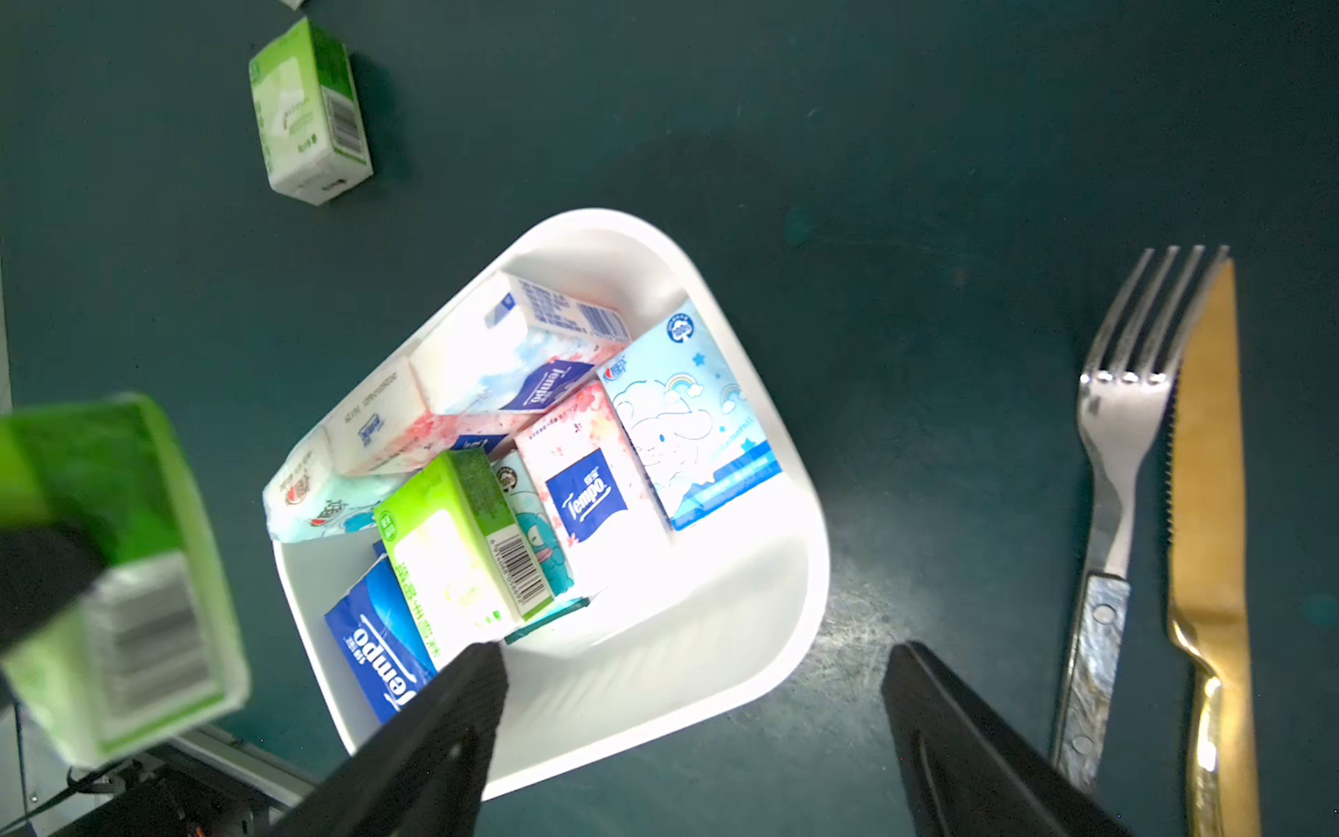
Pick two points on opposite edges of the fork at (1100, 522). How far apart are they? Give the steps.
Real span: about 16.9 cm
Edges: (1054, 731), (1161, 251)
Span in pixels = sqrt((1161 - 1054)^2 + (731 - 251)^2) = 492 px
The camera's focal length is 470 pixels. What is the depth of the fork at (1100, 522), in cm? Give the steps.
Distance = focal length * real span / span in pixels = 470 * 16.9 / 492 = 16.1 cm
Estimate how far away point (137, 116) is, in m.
0.366
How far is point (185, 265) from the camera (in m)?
0.353
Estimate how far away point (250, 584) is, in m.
0.342
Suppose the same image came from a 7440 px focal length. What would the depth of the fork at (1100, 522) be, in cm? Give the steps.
Distance = focal length * real span / span in pixels = 7440 * 16.9 / 492 = 255.6 cm
